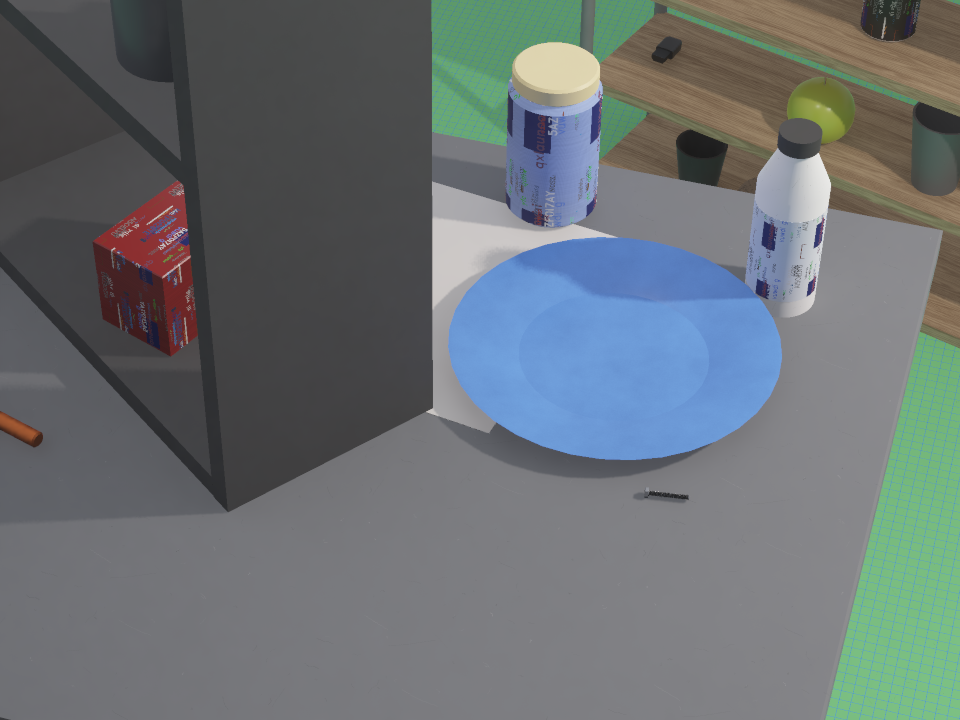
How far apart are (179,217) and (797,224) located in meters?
0.433

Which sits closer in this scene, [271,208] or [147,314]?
[271,208]

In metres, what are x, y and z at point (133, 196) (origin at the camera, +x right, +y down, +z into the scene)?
(-0.262, -0.124, 1.722)

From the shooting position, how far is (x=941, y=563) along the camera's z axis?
2.547m

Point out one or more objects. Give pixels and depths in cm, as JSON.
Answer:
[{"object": "jar", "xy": [553, 134], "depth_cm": 166.2}, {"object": "bottle", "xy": [789, 221], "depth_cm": 159.6}]

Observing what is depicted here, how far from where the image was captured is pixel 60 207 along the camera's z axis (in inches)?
67.37

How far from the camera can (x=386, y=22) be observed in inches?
52.82

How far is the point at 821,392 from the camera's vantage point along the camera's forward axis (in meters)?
1.597

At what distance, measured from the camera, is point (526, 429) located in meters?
1.544

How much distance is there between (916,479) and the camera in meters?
2.644

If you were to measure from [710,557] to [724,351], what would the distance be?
19.3 cm

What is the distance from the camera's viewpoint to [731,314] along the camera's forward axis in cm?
163.9

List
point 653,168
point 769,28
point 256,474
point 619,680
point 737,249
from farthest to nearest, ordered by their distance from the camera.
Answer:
1. point 653,168
2. point 769,28
3. point 737,249
4. point 256,474
5. point 619,680

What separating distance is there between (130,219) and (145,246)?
0.032 m

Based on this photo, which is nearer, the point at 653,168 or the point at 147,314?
the point at 147,314

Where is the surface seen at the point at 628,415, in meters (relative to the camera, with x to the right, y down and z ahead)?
(0.103, 0.038, 1.571)

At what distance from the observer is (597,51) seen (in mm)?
3280

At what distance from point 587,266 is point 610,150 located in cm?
142.2
